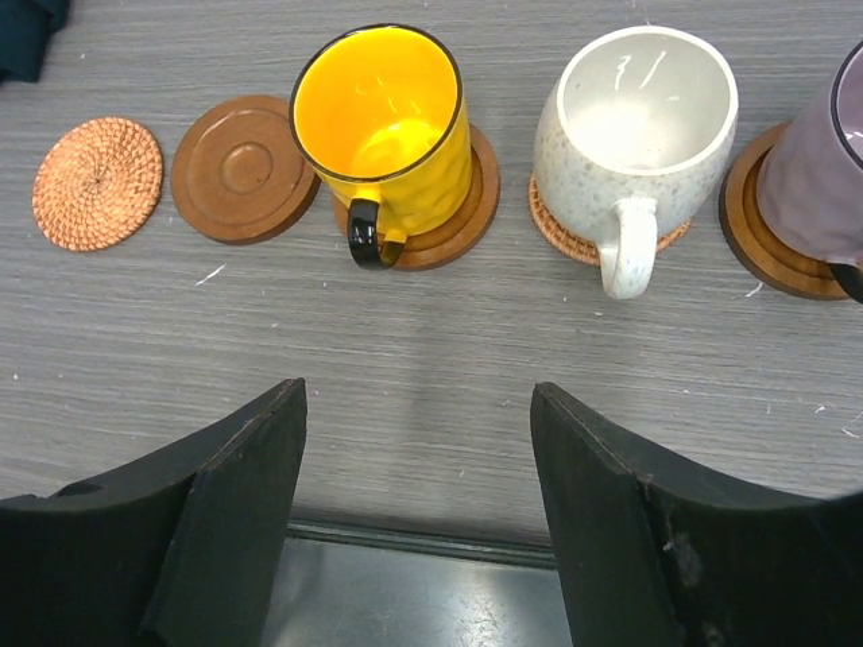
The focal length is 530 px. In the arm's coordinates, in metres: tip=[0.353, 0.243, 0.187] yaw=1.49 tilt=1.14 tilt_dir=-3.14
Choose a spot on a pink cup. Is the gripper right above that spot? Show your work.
Pink cup: at (811, 178)
Where the gripper would land: (471, 434)
Gap right in the picture ≈ 0.167 m
Gap up in the picture ≈ 0.110 m
Picture right, in the arm's axes = (cos(yaw), sin(yaw)) = (cos(1.49), sin(1.49)) = (0.081, 0.997)
Picture up, in the arm's axes = (-sin(yaw), cos(yaw)) = (-0.997, 0.081)
Move = gap right * picture right + gap up * picture up = 0.167 * (0.081, 0.997) + 0.110 * (-0.997, 0.081) = (-0.096, 0.175) m
New position = tip + move = (0.353, 0.243) + (-0.096, 0.175) = (0.257, 0.418) m
Length of the move = sqrt((-0.096)^2 + 0.175^2) = 0.200 m
Lined up (within 0.02 m)? 0.200 >= 0.02, so no
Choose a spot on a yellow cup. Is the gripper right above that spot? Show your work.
Yellow cup: at (379, 111)
Where the gripper would land: (471, 434)
Gap right in the picture ≈ -0.048 m
Gap up in the picture ≈ 0.193 m
Picture right, in the arm's axes = (cos(yaw), sin(yaw)) = (cos(1.49), sin(1.49)) = (0.081, 0.997)
Picture up, in the arm's axes = (-sin(yaw), cos(yaw)) = (-0.997, 0.081)
Move = gap right * picture right + gap up * picture up = -0.048 * (0.081, 0.997) + 0.193 * (-0.997, 0.081) = (-0.196, -0.032) m
New position = tip + move = (0.353, 0.243) + (-0.196, -0.032) = (0.157, 0.211) m
Length of the move = sqrt((-0.196)^2 + (-0.032)^2) = 0.199 m
Lined up (within 0.02 m)? 0.199 >= 0.02, so no
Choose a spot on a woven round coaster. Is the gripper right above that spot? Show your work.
Woven round coaster: at (97, 188)
Where the gripper would land: (471, 434)
Gap right in the picture ≈ -0.269 m
Gap up in the picture ≈ 0.179 m
Picture right, in the arm's axes = (cos(yaw), sin(yaw)) = (cos(1.49), sin(1.49)) = (0.081, 0.997)
Picture up, in the arm's axes = (-sin(yaw), cos(yaw)) = (-0.997, 0.081)
Move = gap right * picture right + gap up * picture up = -0.269 * (0.081, 0.997) + 0.179 * (-0.997, 0.081) = (-0.200, -0.254) m
New position = tip + move = (0.353, 0.243) + (-0.200, -0.254) = (0.153, -0.011) m
Length of the move = sqrt((-0.200)^2 + (-0.254)^2) = 0.323 m
Lined up (within 0.02 m)? 0.323 >= 0.02, so no
